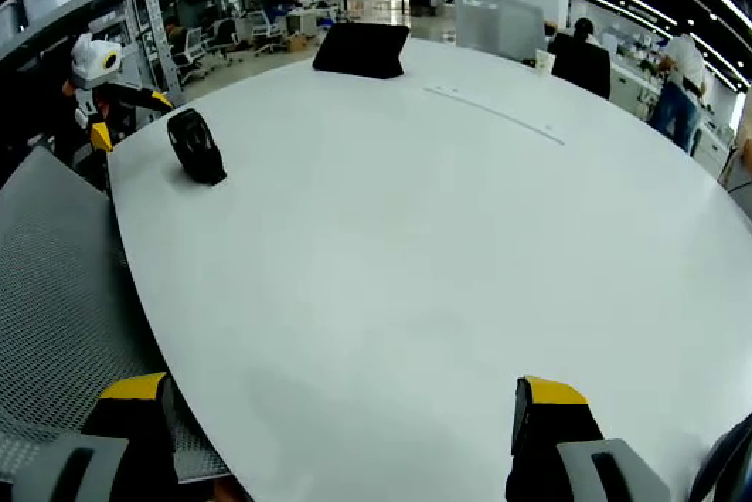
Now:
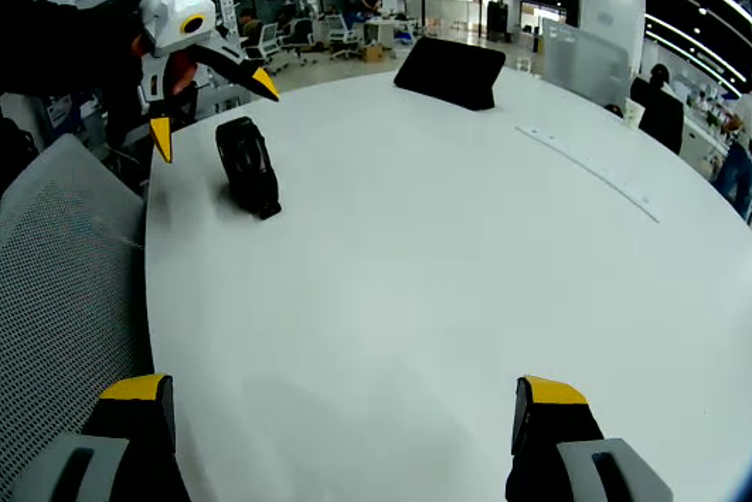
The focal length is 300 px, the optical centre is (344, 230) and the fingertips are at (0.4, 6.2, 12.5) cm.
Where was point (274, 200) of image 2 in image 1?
[221, 169]
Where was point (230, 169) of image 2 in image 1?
[181, 152]
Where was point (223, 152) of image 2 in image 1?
[173, 138]
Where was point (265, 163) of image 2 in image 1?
[209, 141]
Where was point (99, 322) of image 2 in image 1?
[98, 312]
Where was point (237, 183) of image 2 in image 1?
[188, 162]
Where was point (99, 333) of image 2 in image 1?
[100, 322]
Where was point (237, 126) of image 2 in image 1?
[183, 117]
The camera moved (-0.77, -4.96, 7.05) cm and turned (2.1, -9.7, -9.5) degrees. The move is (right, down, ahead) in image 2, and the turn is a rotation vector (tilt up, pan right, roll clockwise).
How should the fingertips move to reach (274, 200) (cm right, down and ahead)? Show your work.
In image 1: (221, 169)
Lens distortion: too large to triangulate
Depth ≈ 29.9 cm
Right of the camera ≈ -7.2 cm
Down from the camera ≈ -3.0 cm
From the fingertips = (right, down, depth) − fingertips = (-7.2, -3.0, 29.9) − (0.4, 6.2, 12.5) = (-7.6, -9.2, 17.4) cm
Between the fingers? no
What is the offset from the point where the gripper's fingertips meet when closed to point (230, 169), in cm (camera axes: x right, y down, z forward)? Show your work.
In image 1: (181, 152)
Lens distortion: too large to triangulate
Depth ≈ 29.2 cm
Right of the camera ≈ -11.9 cm
Down from the camera ≈ -6.4 cm
From the fingertips = (right, down, depth) − fingertips = (-11.9, -6.4, 29.2) − (0.4, 6.2, 12.5) = (-12.3, -12.6, 16.7) cm
Between the fingers? no
